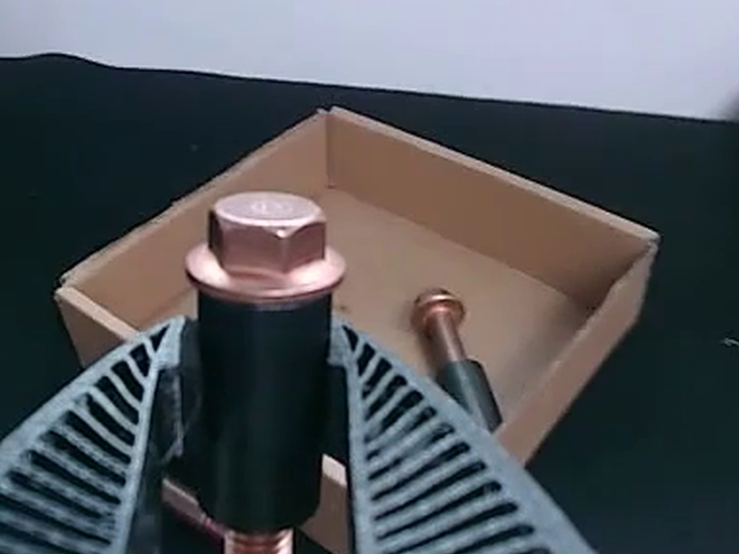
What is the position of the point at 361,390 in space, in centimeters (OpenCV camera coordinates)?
(-0.1, 1.5, 12.0)

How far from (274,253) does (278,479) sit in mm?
35

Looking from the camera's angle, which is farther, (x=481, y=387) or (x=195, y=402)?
(x=481, y=387)

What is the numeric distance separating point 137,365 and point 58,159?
1.352ft

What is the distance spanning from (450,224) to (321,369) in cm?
27.3

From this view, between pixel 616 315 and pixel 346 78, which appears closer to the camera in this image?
pixel 616 315

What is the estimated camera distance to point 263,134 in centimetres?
50.2

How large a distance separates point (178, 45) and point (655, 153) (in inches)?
11.01

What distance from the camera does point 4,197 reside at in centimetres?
46.6

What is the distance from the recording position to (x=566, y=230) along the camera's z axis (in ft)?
1.184

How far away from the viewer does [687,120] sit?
48.2 centimetres

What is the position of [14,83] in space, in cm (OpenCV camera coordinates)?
(-24.2, -13.1, 57.1)

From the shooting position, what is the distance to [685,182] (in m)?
0.439

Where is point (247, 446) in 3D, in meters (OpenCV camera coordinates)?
(-0.018, 0.024, 0.128)

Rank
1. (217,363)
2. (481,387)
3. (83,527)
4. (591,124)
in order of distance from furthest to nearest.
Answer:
(591,124) → (481,387) → (217,363) → (83,527)

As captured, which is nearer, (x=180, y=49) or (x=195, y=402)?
(x=195, y=402)

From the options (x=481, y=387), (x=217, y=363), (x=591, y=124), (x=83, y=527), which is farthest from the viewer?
(x=591, y=124)

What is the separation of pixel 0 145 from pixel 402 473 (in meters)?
0.476

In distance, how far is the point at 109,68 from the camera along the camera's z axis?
557 millimetres

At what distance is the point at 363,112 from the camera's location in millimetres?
497

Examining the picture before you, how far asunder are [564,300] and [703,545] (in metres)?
0.112

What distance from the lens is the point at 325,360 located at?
130 millimetres

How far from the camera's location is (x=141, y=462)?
10.0 cm
